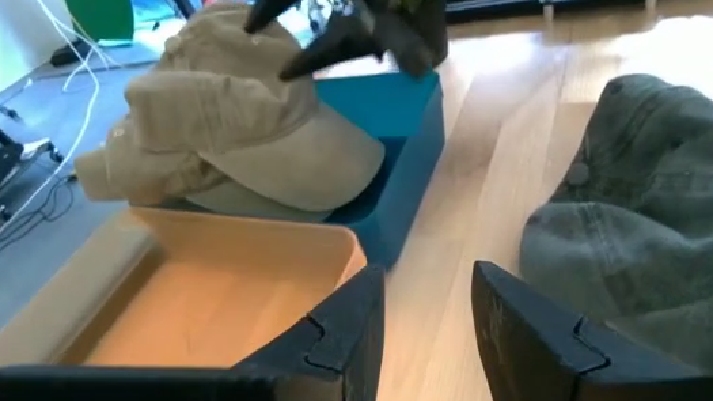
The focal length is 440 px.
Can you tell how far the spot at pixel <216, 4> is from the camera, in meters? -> 0.393
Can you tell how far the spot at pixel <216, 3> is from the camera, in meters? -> 0.395
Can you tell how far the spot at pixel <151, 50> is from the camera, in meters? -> 3.993
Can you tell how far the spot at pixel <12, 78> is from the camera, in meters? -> 4.240
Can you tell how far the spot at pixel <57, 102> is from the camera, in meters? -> 3.955
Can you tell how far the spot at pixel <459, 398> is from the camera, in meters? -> 0.246
